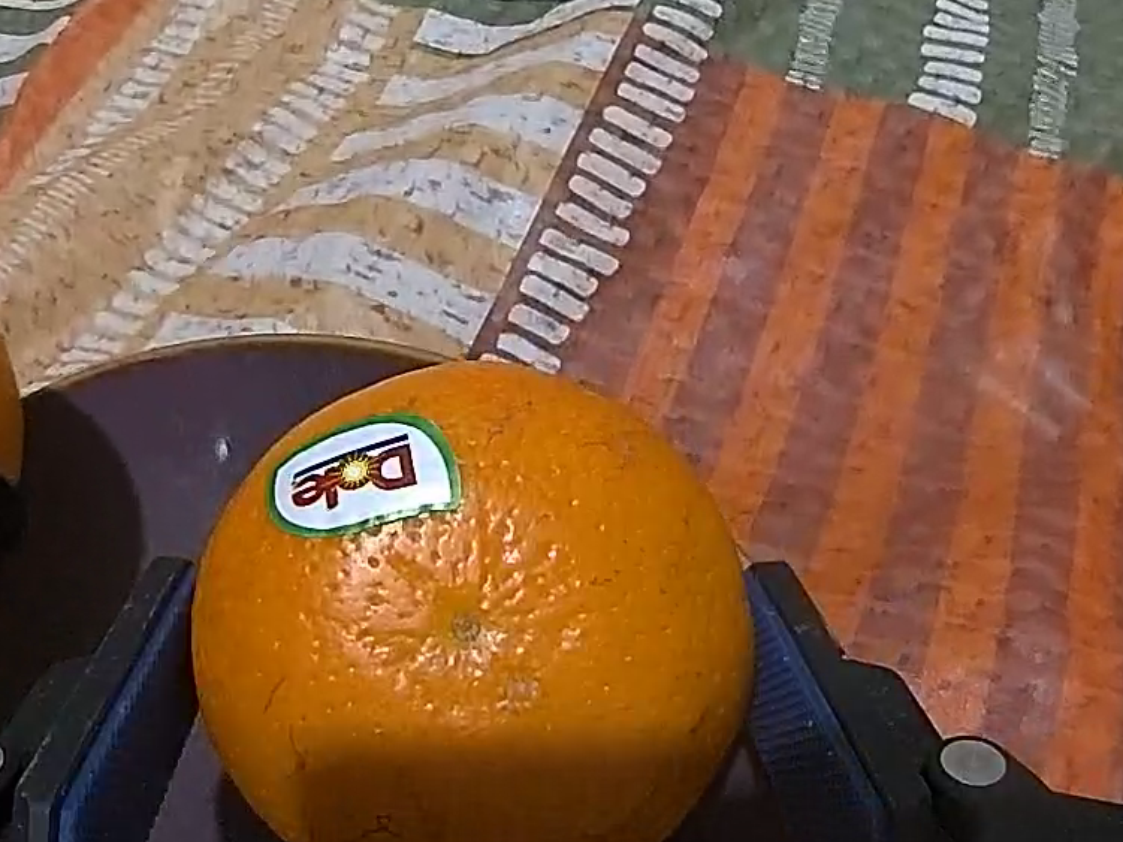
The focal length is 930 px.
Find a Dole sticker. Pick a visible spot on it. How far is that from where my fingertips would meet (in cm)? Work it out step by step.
Where the fingertips would meet: pixel (471, 607), depth ≈ 12.9 cm
Dole sticker: pixel (379, 470), depth ≈ 9.5 cm
Ahead = object depth - fingertip depth = 9.5 - 12.9 = -3.4 cm
Right of the fingertips ≈ -1.0 cm
Down from the fingertips ≈ -2.4 cm
Total distance = √(ahead² + right² + down²) = √((-3.4)² + (-1.0)² + (-2.4)²) = 4.3 cm
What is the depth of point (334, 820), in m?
0.09
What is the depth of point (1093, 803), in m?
0.07
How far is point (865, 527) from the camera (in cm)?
15.4
